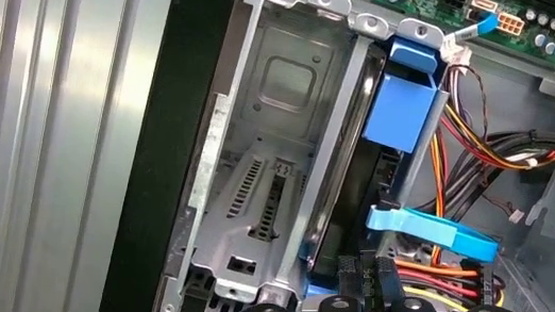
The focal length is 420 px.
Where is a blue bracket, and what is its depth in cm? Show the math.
Position in the image: (444, 233)
Edges: (430, 242), (437, 217)
Size in the image = sqrt((437 - 430)^2 + (242 - 217)^2) = 26 px
Physical size ≈ 1.0 cm
Depth = focal length * physical size / size in the image = 420 * 1.0 / 26 = 16.2 cm
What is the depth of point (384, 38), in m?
0.155
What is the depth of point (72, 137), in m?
0.330
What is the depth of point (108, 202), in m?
0.343
